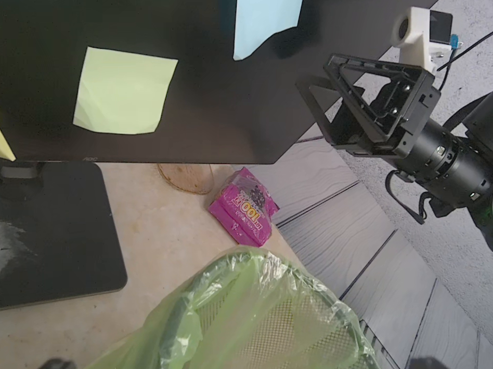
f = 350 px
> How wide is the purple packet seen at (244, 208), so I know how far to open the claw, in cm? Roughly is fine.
approx. 13 centimetres
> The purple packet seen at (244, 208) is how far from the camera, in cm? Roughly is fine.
approx. 68 centimetres
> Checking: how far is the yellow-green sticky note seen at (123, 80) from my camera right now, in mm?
approx. 294 millimetres
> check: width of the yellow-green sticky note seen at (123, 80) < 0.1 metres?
yes
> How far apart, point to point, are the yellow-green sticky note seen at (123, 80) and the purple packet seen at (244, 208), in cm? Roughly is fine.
approx. 44 centimetres
